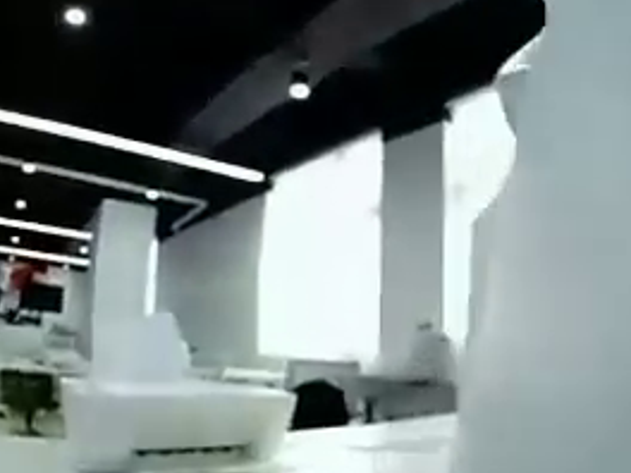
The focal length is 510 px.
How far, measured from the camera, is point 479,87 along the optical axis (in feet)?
10.918

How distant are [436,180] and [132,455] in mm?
3033

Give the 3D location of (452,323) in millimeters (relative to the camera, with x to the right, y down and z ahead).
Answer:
(879, 563, 3137)

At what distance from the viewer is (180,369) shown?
109.4 centimetres

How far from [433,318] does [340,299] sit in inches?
43.46

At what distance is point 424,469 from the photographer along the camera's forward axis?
2.893 ft

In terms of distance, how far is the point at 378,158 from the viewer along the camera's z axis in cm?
411.4

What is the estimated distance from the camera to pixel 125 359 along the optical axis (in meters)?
1.035

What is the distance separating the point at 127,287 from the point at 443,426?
5.113m

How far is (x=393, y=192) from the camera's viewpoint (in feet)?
12.411

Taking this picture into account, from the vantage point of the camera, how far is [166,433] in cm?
81.7

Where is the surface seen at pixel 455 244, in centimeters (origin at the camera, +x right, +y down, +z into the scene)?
(92.1, 5.3, 324.9)

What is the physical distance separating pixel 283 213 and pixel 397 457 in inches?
166.97

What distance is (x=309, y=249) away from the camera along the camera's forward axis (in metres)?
4.684

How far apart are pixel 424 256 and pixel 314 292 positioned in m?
1.378

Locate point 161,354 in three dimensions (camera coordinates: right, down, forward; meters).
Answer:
(-0.356, 0.260, 1.089)

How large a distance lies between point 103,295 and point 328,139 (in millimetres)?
3190

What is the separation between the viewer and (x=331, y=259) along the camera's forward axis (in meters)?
4.409
